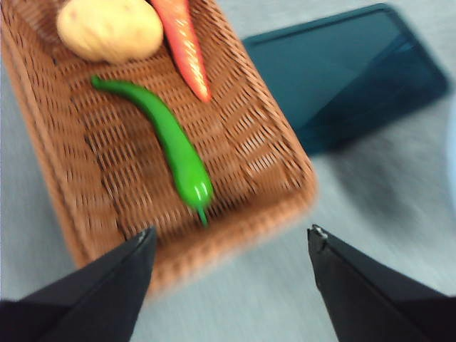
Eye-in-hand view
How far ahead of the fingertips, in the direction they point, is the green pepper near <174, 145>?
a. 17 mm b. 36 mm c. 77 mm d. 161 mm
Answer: d
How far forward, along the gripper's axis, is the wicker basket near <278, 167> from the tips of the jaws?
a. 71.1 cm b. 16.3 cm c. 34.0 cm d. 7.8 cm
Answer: b
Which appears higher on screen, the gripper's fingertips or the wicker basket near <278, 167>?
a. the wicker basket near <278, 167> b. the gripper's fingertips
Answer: a
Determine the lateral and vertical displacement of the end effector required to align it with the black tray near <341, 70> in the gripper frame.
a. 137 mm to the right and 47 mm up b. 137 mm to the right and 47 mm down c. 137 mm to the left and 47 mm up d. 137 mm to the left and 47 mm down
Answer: a
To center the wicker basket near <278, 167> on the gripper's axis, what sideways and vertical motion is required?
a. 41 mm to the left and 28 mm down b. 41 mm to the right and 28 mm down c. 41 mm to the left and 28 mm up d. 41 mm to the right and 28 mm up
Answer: b
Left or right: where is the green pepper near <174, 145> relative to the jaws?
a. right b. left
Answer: b
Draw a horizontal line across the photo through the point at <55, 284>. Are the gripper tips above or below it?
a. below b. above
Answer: b
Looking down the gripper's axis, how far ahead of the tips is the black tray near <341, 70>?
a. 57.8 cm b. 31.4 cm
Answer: b
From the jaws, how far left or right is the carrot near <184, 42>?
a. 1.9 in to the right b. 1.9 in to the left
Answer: b
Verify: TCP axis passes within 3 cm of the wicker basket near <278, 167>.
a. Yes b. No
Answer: b
